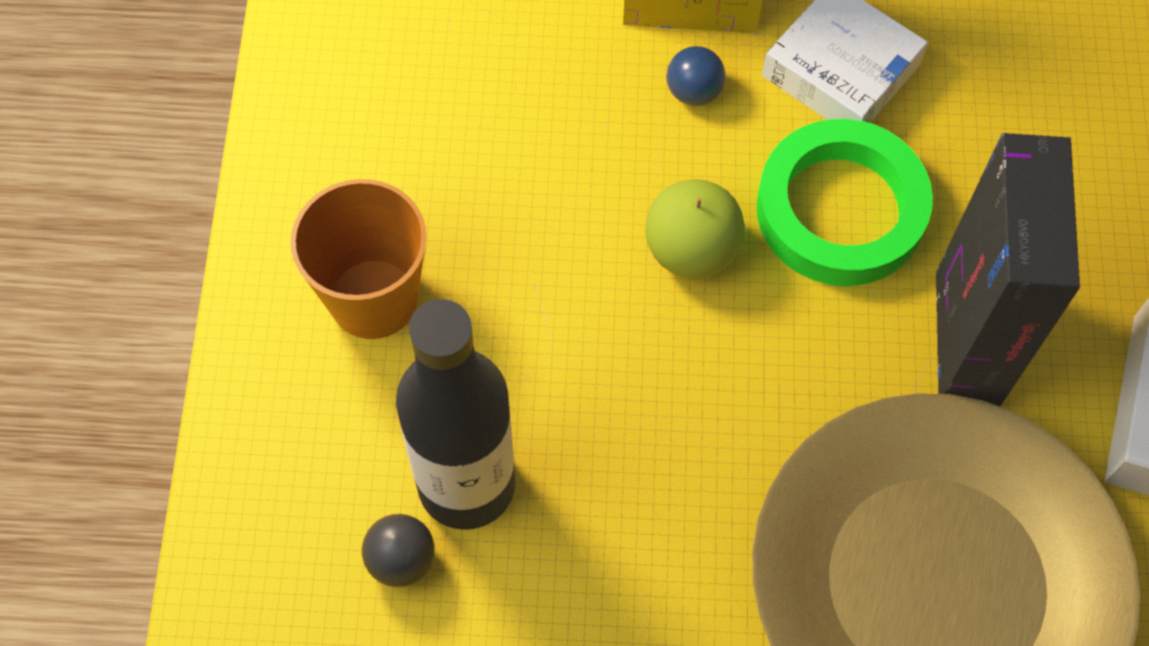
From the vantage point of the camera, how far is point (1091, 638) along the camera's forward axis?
3.090 feet

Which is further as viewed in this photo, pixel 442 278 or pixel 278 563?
pixel 442 278

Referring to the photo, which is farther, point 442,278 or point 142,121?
point 142,121

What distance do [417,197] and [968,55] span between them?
0.390m

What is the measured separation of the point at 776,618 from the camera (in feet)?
3.082

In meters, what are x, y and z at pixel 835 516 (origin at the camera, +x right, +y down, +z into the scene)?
(0.156, 0.116, 0.980)

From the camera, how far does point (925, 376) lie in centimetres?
102.4

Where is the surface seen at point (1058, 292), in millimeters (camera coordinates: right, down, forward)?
(255, -16, 863)

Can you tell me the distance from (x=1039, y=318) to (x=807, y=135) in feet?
0.771

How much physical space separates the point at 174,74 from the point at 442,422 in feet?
4.033

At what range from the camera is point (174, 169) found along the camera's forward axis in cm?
189.3

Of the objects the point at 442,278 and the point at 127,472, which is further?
the point at 127,472

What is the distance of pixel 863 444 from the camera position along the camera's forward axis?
98.9 centimetres

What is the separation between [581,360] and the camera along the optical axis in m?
1.027

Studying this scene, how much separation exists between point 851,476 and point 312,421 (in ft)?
1.086

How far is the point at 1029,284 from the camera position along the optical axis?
2.813ft

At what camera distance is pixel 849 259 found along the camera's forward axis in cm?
103.1
